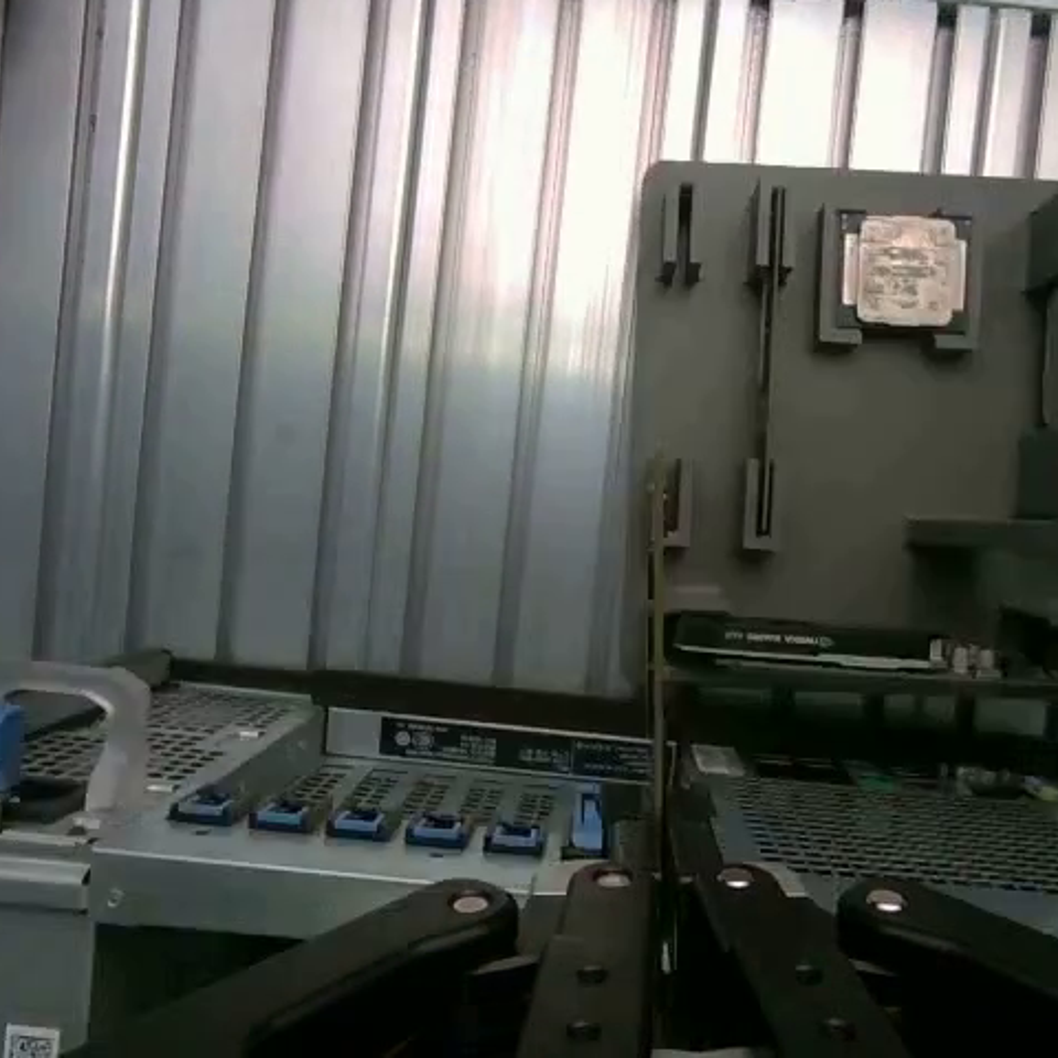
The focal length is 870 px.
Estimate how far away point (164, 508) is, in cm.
36.1
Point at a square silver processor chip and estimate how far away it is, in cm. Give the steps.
Location: (907, 263)
Opposite edges: (845, 272), (964, 272)
Apparent span = 964 - 845 = 119 px
Physical span: about 4.8 cm
Depth = focal length * physical span / apparent span = 870 * 4.8 / 119 = 35.1 cm
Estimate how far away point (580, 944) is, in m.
0.090
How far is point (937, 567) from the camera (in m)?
0.357
